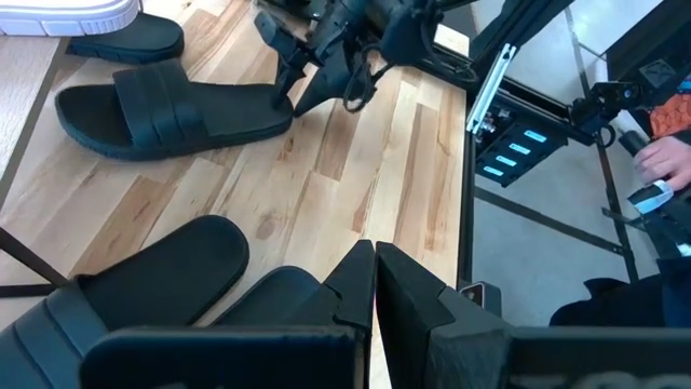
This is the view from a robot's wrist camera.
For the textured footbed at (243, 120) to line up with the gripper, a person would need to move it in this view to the right.
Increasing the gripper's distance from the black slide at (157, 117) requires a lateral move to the right.
